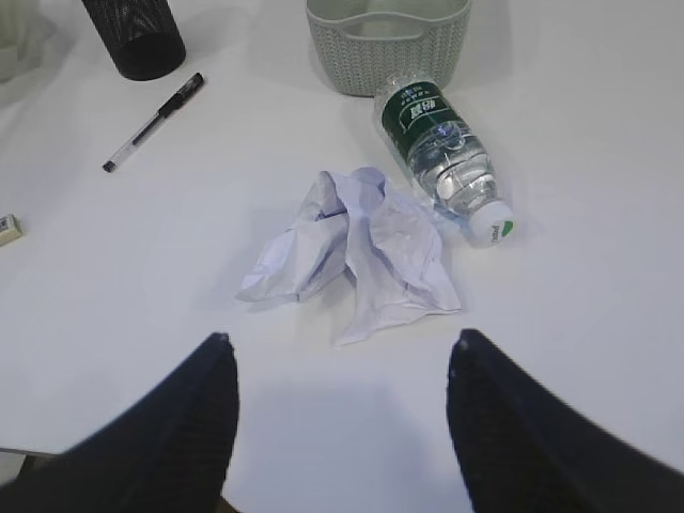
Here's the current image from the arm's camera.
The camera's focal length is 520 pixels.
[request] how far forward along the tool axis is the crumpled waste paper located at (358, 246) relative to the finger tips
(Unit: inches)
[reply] 9.1
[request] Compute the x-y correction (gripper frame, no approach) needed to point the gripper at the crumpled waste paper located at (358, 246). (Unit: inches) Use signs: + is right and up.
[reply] 0.7, -3.3
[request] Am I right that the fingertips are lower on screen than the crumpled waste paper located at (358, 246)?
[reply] yes
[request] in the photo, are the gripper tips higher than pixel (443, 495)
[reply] yes
